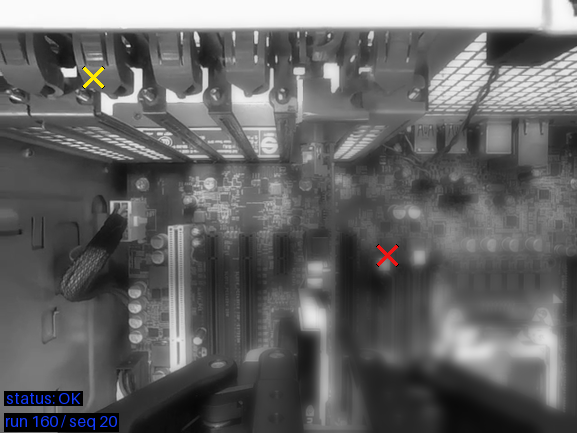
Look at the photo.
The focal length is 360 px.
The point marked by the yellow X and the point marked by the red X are 176 millimetres apart.
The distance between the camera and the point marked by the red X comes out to 217 millimetres.
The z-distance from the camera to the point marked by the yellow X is 96 millimetres.
